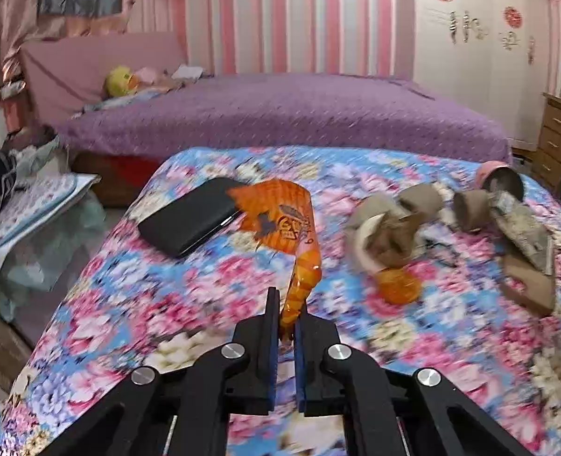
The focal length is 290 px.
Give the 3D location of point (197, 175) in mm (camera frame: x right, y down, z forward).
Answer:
(-126, -79, 421)

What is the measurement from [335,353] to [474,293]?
0.227 m

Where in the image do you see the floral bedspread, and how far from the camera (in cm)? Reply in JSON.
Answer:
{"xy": [145, 301], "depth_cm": 22.7}

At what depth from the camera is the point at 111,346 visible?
0.601ft

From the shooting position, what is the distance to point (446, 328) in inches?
7.79

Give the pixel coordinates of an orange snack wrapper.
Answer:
(285, 222)

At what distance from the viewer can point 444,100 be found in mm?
1263

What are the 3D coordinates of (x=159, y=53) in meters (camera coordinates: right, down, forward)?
(-1.109, -1.583, 2.108)

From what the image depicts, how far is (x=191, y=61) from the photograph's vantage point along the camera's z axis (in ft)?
8.521

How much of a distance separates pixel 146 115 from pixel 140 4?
1.805 meters

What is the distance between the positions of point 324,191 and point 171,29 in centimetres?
310.8

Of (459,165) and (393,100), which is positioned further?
(393,100)

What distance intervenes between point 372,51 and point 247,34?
1256mm

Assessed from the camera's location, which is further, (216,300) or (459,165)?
(459,165)

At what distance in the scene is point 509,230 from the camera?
0.258m

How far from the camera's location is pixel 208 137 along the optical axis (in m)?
1.019

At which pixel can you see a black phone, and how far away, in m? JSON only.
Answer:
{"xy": [189, 219], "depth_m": 0.313}

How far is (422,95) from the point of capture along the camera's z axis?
1338 mm

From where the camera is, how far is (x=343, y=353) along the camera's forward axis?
73 mm
